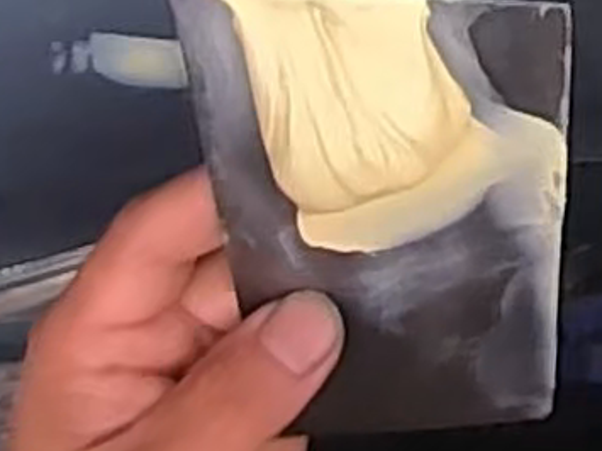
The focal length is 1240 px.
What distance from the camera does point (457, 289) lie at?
0.282 meters

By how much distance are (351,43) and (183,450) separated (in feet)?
0.322

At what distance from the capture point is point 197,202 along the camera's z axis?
26.9 centimetres

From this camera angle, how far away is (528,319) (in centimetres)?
28.9

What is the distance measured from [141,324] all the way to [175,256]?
0.020 meters

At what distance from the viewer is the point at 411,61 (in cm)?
23.1

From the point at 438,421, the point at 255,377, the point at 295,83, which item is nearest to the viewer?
the point at 295,83

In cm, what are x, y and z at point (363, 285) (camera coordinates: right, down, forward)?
(1.4, 1.4, 28.1)

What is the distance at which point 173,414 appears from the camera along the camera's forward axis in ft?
0.893

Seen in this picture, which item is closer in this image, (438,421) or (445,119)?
(445,119)

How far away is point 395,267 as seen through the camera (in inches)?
10.89

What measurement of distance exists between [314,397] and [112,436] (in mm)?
45

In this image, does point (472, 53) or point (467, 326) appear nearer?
point (472, 53)

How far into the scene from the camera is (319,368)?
27.8 cm

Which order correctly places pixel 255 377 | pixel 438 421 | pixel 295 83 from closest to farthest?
pixel 295 83 < pixel 255 377 < pixel 438 421

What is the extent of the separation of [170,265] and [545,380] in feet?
0.323

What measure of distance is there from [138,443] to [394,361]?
0.062 meters

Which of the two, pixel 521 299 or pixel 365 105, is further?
pixel 521 299

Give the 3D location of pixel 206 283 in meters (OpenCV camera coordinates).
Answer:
(-0.022, 0.013, 0.288)

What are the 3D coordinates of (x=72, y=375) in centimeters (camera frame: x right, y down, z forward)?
(-5.0, 3.3, 28.0)

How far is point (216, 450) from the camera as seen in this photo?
10.73 inches

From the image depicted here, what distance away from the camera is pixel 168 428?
0.272 m

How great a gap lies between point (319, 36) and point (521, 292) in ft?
0.288
